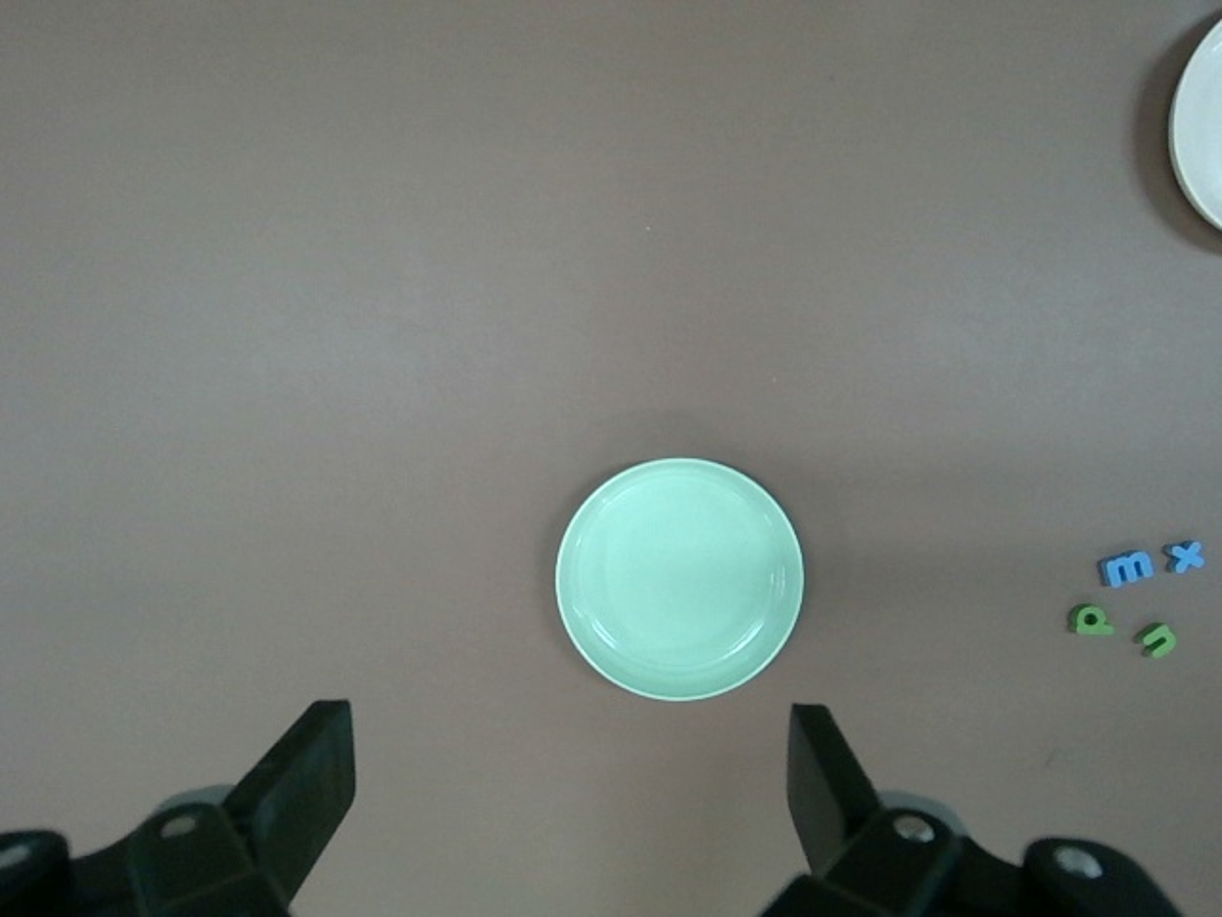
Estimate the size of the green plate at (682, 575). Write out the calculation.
Real size ~ 20.1 cm
Edge pixels: (556, 579), (804, 579)
Size in pixels = 804 - 556 = 248 px
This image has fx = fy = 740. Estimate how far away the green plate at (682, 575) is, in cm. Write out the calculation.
Depth = focal length * real size / size in pixels = 740 * 20.1 / 248 = 60.0 cm
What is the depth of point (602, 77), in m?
0.587
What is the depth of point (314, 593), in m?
0.624
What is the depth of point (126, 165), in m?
0.591
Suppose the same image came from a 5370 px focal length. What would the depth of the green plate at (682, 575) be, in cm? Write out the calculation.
Depth = focal length * real size / size in pixels = 5370 * 20.1 / 248 = 435.2 cm
